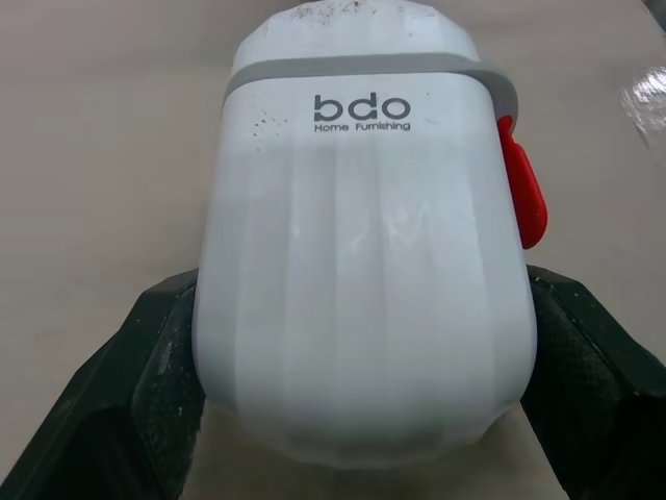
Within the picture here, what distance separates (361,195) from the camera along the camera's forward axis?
0.073 m

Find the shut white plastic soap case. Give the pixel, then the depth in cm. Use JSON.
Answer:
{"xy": [365, 260], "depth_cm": 6.7}

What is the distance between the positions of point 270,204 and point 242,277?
14 mm

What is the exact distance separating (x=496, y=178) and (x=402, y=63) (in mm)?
33

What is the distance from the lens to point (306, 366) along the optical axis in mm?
62

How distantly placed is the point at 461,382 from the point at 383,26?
0.079 metres

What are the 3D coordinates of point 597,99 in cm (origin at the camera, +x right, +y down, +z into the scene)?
(9.1, -5.2, 14.0)

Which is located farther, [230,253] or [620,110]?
[620,110]

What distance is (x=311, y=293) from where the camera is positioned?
0.066 meters

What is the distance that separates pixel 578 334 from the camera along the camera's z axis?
0.065 meters

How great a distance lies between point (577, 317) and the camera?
6.7cm

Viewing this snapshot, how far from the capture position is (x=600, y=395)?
6.0 cm

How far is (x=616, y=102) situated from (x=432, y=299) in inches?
4.92

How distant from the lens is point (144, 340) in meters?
0.064

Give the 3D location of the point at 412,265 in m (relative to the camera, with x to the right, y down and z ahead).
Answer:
(0.012, 0.002, 0.067)

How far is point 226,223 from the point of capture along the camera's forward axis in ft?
0.243

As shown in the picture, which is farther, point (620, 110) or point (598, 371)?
point (620, 110)

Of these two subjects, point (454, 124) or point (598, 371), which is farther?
point (454, 124)
